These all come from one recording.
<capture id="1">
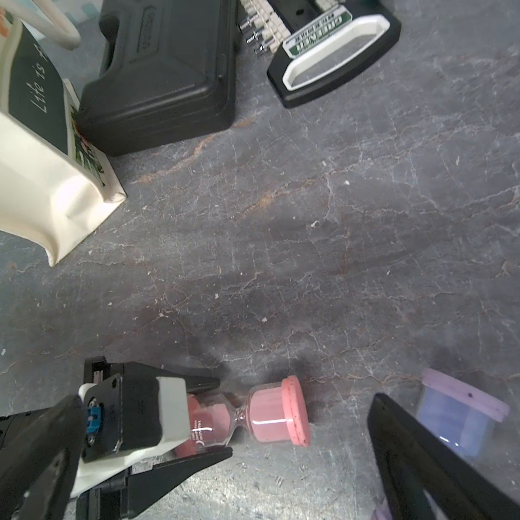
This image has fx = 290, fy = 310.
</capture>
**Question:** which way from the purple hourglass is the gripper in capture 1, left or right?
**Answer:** left

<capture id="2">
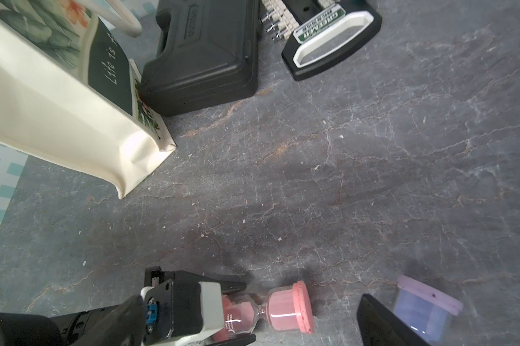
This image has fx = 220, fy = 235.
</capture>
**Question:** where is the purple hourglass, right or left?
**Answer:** right

